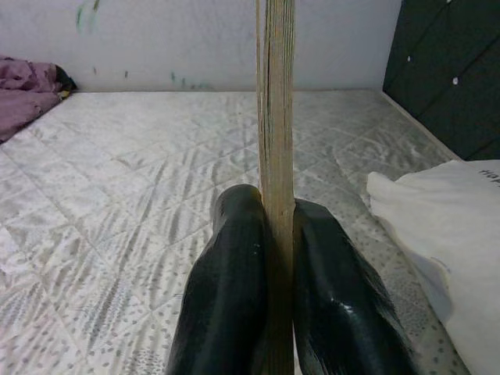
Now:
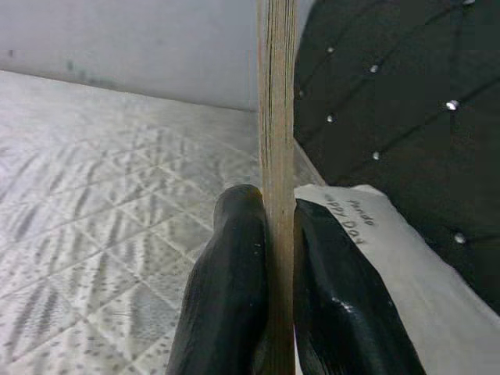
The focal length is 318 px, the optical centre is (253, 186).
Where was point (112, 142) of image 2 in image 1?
[225, 142]
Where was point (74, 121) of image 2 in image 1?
[187, 127]
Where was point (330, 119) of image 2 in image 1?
[455, 82]
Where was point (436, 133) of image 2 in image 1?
out of view
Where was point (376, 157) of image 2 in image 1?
out of view
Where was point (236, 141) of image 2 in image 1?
[342, 123]
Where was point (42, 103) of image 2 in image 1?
[158, 115]
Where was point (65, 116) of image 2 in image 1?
[179, 124]
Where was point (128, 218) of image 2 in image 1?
hidden
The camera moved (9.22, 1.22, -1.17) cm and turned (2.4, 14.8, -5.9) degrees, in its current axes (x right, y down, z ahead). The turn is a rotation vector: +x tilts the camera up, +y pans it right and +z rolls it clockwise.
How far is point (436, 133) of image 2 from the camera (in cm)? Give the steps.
Match in image 1: out of view, so can't triangulate
Depth by eye ~ 61.9 cm
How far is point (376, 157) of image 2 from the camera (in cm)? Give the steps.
Match in image 1: out of view, so can't triangulate
Depth by eye ~ 77.5 cm
